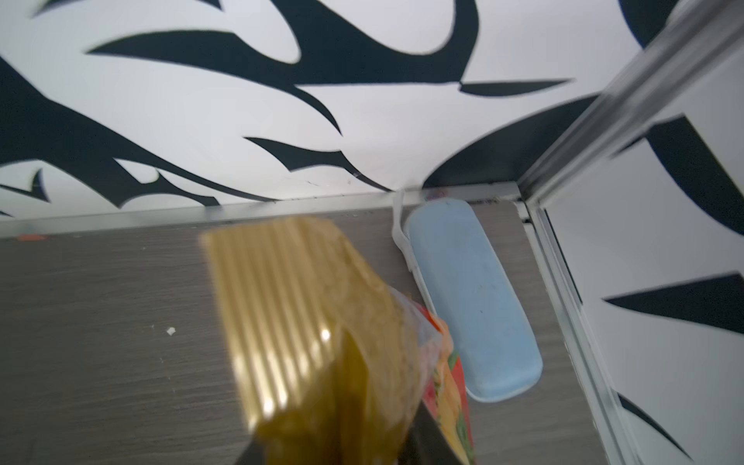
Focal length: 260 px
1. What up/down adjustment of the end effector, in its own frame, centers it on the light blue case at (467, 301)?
down: 6.8 cm
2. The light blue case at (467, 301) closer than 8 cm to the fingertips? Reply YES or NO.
NO
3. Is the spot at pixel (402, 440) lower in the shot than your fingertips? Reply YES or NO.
YES
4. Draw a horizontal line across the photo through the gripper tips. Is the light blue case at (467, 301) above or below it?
above
